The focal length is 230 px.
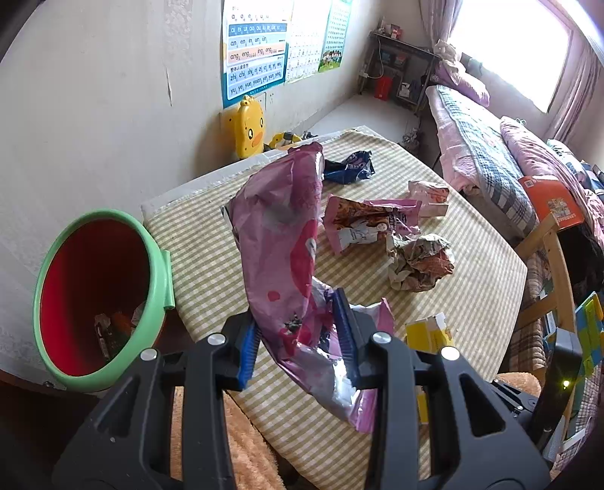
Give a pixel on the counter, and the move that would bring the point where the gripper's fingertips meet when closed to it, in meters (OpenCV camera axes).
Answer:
(483, 287), offset (0.298, 0.047, 0.153)

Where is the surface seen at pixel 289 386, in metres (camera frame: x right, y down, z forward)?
(-0.011, 0.145, 0.191)

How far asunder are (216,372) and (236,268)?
0.205 metres

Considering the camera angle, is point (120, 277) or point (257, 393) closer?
point (257, 393)

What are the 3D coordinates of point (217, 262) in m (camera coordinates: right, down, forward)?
(-0.098, 0.030, 0.262)

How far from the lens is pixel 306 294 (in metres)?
0.092

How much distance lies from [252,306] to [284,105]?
1083 mm

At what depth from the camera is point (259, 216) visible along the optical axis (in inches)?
4.03

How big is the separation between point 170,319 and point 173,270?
0.195 ft

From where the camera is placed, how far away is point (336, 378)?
9.3 cm

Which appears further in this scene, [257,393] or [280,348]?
[257,393]

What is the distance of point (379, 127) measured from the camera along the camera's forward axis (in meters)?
1.578

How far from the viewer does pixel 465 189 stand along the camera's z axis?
472 mm

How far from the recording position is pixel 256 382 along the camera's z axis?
189mm

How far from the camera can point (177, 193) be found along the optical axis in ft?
1.055

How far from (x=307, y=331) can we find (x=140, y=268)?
31.2 cm

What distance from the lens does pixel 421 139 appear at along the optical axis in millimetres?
1439

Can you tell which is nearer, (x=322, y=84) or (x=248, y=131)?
(x=248, y=131)

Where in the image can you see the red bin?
(94, 287)
